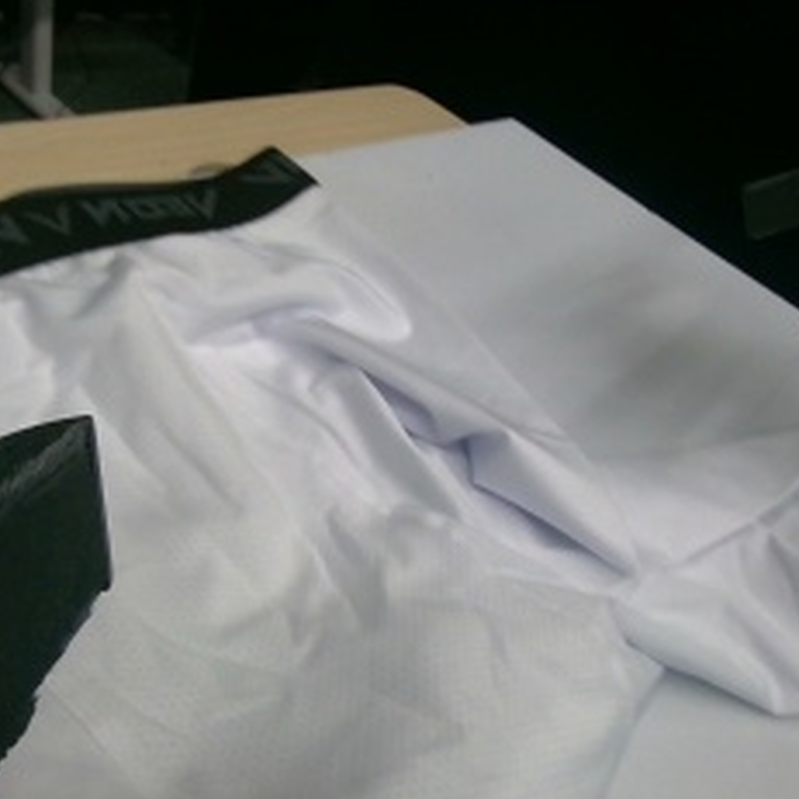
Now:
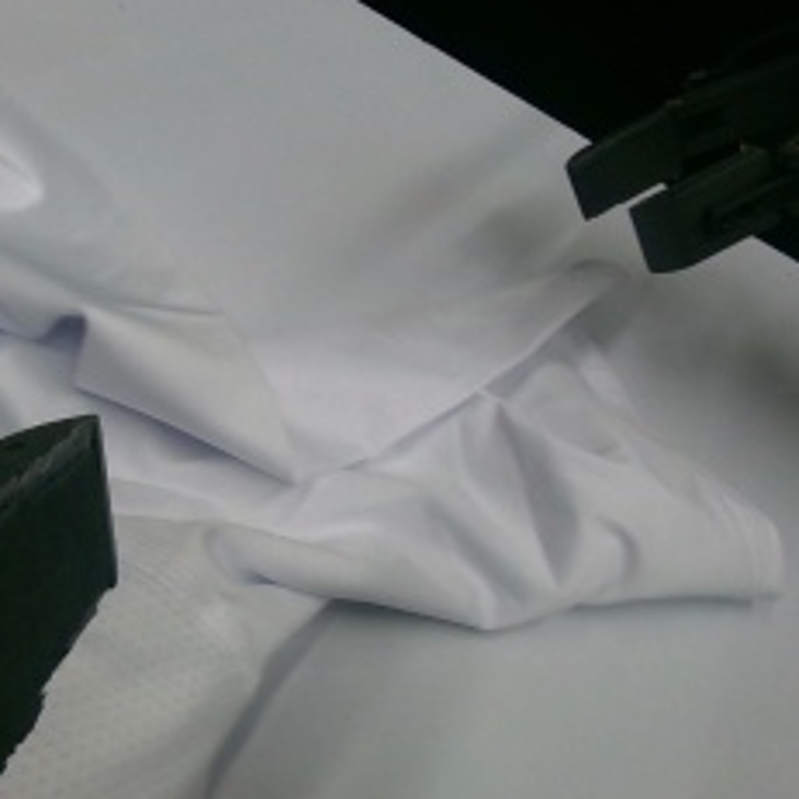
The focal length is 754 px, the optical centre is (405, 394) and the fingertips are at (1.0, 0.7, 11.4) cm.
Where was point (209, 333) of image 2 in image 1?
[569, 454]
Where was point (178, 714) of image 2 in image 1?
[602, 729]
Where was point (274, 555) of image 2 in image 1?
[639, 627]
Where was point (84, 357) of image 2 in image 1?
[478, 463]
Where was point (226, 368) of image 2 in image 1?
[585, 482]
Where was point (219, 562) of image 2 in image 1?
[616, 625]
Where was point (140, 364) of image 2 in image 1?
[538, 473]
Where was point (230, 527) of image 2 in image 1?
[617, 602]
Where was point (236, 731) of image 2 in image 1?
[616, 759]
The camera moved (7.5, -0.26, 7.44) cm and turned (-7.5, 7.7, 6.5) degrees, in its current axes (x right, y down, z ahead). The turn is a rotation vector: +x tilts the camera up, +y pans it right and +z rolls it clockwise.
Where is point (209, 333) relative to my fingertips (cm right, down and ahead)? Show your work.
Match in image 1: (569, 454)
Lens distortion: small
Without the rotation = (569, 454) rotated by (7.5, -7.7, -6.5) degrees = (465, 342)
Shift in x = 465 - 209 = 256 px
Pixels from centre = 465 - 405 = 60 px
Depth = (focal length * move right - pixels from centre * move ahead) / shift = (754 * 7.5 - 60 * 7.44) / 256 = (5655 - 446.4) / 256 = 5208.6 / 256 = 20.3 cm
Right of the camera = (x - centre x) * depth / focal length = (209 - 405) * 20.3 / 754 = -5.3 cm
Down from the camera = (y - centre y) * depth / focal length = (333 - 394) * 20.3 / 754 = -1.6 cm
Offset = (right, down, depth) - fingertips = (-5.3, -1.6, 20.3) - (1.0, 0.7, 11.4) = (-6.3, -2.3, 8.9) cm
Between the fingers? no
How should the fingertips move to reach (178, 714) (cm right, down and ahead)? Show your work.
Match in image 1: (602, 729)
Lens distortion: small
Without the rotation = (602, 729) rotated by (7.5, -7.7, -6.5) degrees = (519, 593)
Shift in x = 519 - 178 = 341 px
Pixels from centre = 519 - 405 = 114 px
Depth = (focal length * move right - pixels from centre * move ahead) / shift = (754 * 7.5 - 114 * 7.44) / 341 = (5655 - 848.16) / 341 = 4806.84 / 341 = 14.1 cm
Right of the camera = (x - centre x) * depth / focal length = (178 - 405) * 14.1 / 754 = -4.2 cm
Down from the camera = (y - centre y) * depth / focal length = (714 - 394) * 14.1 / 754 = 6.0 cm
Offset = (right, down, depth) - fingertips = (-4.2, 6.0, 14.1) - (1.0, 0.7, 11.4) = (-5.2, 5.3, 2.7) cm
Between the fingers? no
